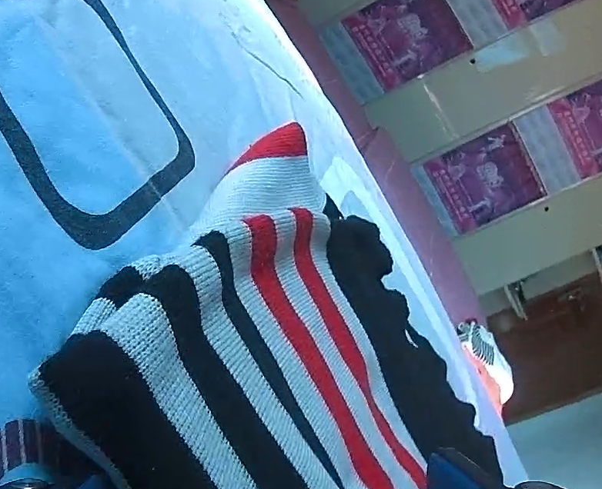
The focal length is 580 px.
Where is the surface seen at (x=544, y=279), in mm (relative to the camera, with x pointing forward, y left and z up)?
(3112, -1400, -171)

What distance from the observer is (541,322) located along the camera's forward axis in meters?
3.230

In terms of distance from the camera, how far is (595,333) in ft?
10.395

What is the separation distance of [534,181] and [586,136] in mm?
336

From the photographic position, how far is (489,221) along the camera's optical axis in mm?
2646

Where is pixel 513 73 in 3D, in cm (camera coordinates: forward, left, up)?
(236.4, -93.2, 77.7)

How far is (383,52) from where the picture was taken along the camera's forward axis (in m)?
2.471

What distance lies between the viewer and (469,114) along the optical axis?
8.170ft

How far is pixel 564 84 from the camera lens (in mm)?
2317

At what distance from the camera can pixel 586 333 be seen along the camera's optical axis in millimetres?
3185

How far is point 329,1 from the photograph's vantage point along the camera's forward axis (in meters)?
2.434

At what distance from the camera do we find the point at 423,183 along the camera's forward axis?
2663 millimetres

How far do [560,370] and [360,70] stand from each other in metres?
2.212

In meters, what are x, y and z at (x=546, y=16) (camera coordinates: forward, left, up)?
(2.224, -1.062, 1.023)
